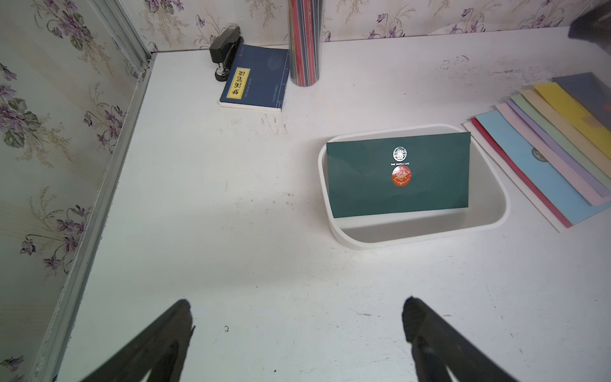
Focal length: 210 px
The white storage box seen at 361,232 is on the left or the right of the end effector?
Right

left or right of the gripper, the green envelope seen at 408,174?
Right

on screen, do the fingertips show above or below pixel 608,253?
Below

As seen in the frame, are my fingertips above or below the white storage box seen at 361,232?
Below

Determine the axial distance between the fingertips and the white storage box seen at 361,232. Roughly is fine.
Roughly 20 centimetres

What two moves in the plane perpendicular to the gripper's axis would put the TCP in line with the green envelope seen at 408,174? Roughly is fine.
Right 15 centimetres / down 3 centimetres

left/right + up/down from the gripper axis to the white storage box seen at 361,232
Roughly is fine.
Right 9 centimetres / down 12 centimetres

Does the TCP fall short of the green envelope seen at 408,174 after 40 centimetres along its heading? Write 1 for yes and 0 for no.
0

